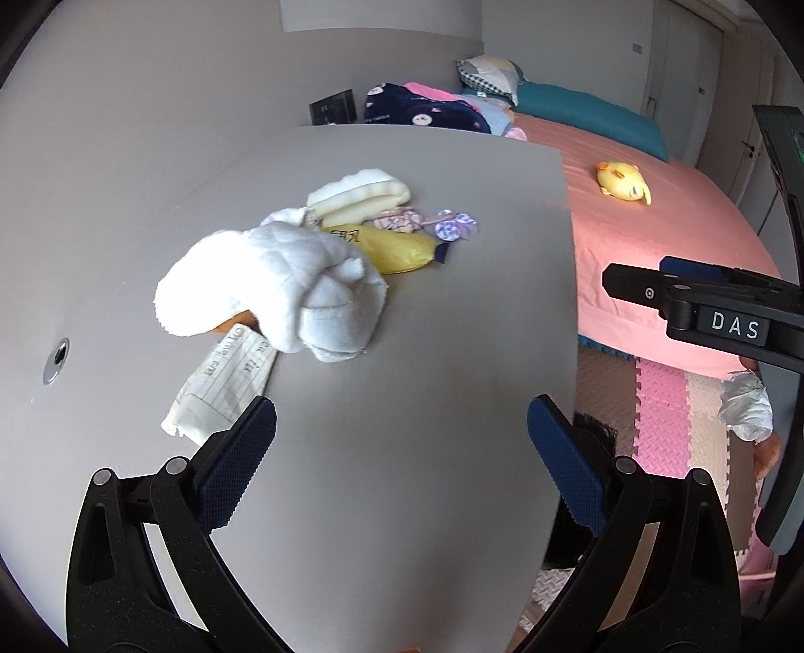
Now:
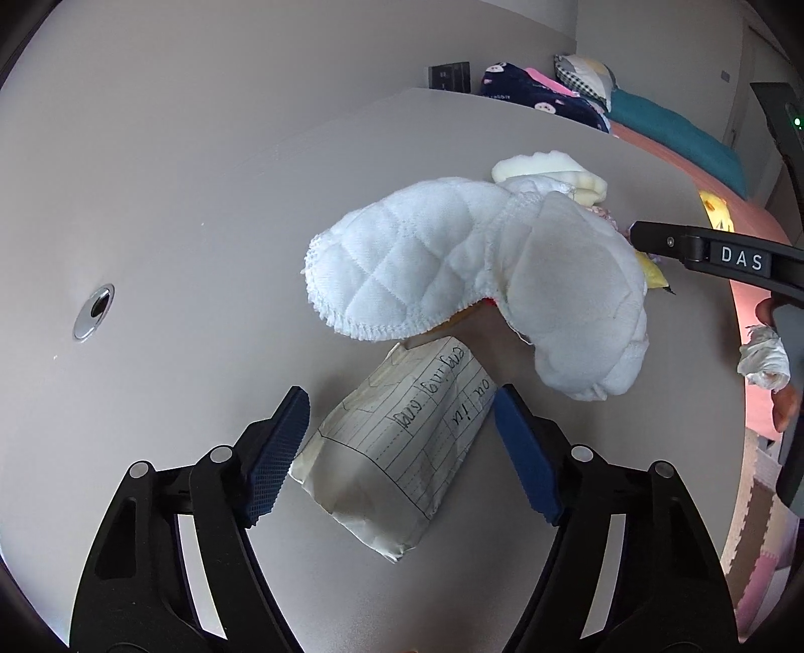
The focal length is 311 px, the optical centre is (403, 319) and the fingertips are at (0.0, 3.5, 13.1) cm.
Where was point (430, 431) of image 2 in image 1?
[227, 376]
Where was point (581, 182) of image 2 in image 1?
[374, 191]
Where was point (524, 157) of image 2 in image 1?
[334, 183]
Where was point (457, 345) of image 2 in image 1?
[238, 327]
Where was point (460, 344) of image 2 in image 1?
[241, 326]
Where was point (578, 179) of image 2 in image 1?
[370, 190]
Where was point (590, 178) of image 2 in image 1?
[385, 186]
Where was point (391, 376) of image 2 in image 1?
[208, 354]
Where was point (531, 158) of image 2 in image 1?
[339, 182]
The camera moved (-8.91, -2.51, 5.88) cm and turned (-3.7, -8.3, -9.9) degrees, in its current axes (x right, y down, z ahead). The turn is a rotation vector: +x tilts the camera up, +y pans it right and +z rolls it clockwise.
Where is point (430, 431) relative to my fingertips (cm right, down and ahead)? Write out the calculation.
Same point in image 1: (227, 376)
Lens distortion: too large to triangulate
Depth by eye ≈ 10.0 cm
Right of the camera ≈ 0.9 cm
Down from the camera ≈ 3.8 cm
From the fingertips = (right, down, depth) - fingertips = (0.9, 3.8, 10.0) - (0.0, 3.5, 13.1) = (0.9, 0.3, -3.1) cm
Is that point where the fingertips would close? maybe
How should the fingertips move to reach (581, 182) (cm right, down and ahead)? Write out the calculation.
Same point in image 1: (374, 191)
Lens distortion: too large to triangulate
Depth by eye ≈ 16.8 cm
Right of the camera ≈ 11.9 cm
Down from the camera ≈ -9.2 cm
From the fingertips = (right, down, depth) - fingertips = (11.9, -9.2, 16.8) - (0.0, 3.5, 13.1) = (11.9, -12.7, 3.7) cm
Is that point where the fingertips would close? no
